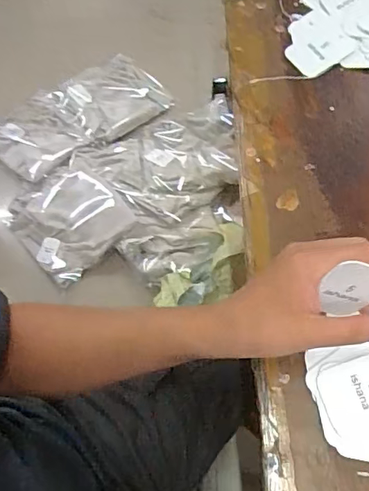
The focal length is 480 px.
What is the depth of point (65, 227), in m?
1.24
